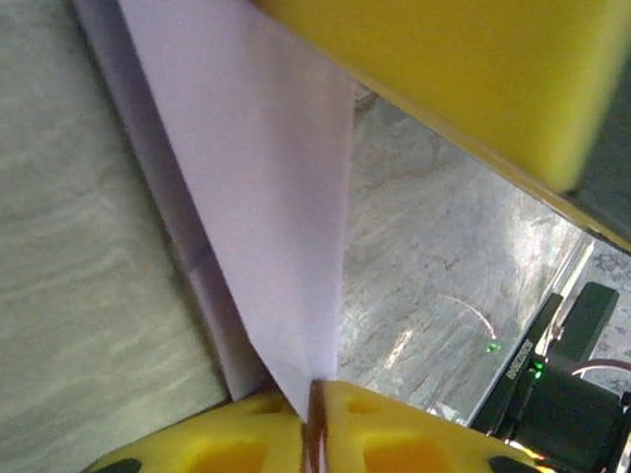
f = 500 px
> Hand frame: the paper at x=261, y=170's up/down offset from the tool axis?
Estimate: 1.9 inches up.
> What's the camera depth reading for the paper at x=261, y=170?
Close to 2.7 inches.
